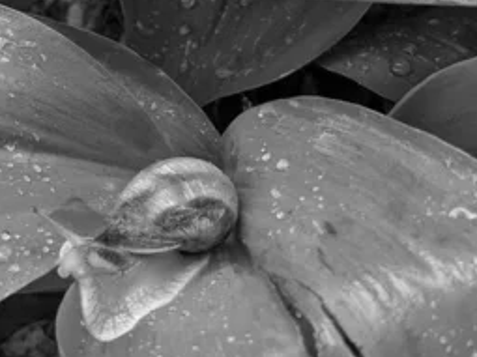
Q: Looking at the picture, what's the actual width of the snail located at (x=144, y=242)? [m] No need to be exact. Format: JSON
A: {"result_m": 0.03}
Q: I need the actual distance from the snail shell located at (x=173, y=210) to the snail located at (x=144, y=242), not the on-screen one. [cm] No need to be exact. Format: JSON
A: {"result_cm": 1}
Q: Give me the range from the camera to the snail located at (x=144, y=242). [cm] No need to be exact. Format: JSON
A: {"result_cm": 32}
